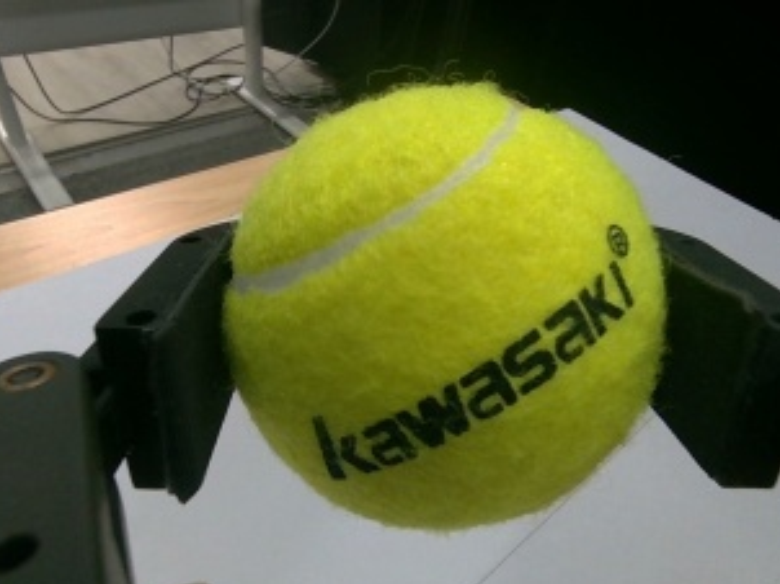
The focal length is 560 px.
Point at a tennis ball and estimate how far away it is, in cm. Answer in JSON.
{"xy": [445, 293], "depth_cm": 5.6}
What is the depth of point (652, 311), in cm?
6.7
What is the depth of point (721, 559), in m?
0.278
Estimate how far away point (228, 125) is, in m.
1.998
